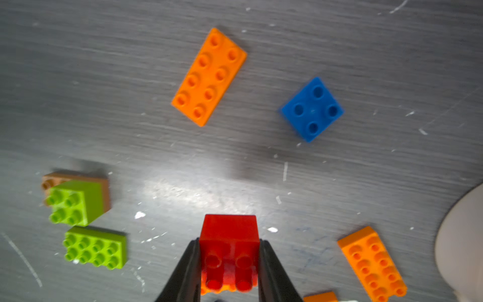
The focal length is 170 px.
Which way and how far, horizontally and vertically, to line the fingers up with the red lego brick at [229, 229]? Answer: left by 0.2 in and up by 0.4 in
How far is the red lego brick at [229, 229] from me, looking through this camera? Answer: 3.7 in
